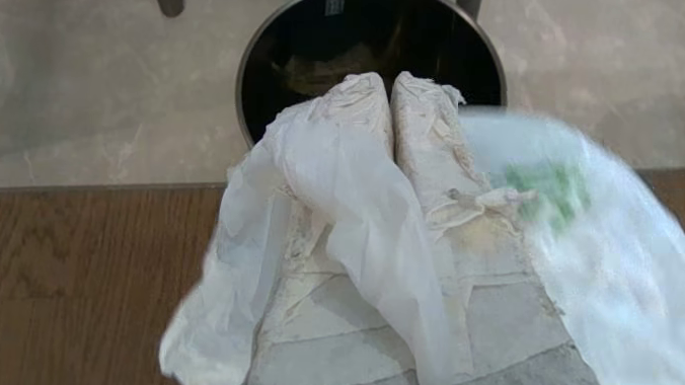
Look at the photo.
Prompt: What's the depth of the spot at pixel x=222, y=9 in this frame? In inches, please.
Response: 35.0

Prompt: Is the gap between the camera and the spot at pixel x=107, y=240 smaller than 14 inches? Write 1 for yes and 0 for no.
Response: 0

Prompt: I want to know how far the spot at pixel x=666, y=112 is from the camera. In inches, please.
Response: 32.3

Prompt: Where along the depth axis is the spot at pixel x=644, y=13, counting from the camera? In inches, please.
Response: 34.8

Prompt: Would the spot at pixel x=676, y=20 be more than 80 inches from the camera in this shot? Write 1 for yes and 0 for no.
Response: 0

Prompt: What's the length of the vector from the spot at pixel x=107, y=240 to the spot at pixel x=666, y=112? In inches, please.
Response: 27.4

